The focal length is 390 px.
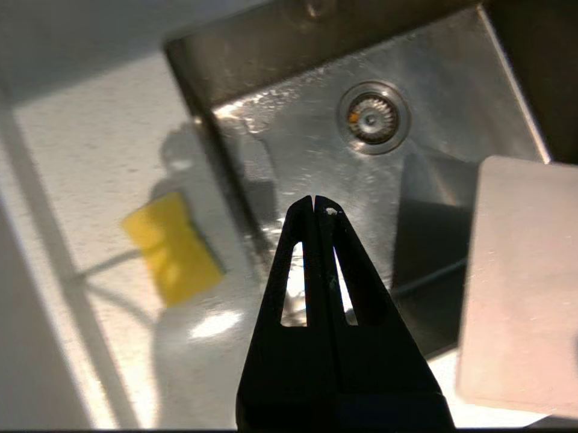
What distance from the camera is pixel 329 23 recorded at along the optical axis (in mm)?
516

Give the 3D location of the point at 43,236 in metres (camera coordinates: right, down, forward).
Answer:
(-0.219, 0.018, 0.345)

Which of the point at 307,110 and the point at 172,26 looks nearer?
the point at 172,26

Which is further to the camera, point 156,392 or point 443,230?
point 443,230

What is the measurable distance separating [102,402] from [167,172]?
8.33 inches

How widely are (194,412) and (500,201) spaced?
1.210 ft

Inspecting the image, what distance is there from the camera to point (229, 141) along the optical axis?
2.014 ft

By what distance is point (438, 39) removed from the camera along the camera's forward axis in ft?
2.085

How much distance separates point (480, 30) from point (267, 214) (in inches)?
17.98

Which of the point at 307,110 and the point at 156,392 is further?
the point at 307,110

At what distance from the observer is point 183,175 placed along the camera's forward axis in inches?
15.06

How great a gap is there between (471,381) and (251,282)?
0.240 metres

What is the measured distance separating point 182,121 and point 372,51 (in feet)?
1.242

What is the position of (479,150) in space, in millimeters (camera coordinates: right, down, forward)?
(309, -107, 631)

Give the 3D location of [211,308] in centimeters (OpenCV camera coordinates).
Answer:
(-7.4, 8.9, 37.5)

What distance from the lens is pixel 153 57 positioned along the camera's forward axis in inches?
15.49

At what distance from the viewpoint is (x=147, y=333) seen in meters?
0.370

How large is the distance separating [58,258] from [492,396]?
17.27 inches

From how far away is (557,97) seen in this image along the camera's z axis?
1.875 feet

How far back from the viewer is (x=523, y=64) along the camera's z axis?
604 millimetres

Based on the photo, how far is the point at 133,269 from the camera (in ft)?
1.225
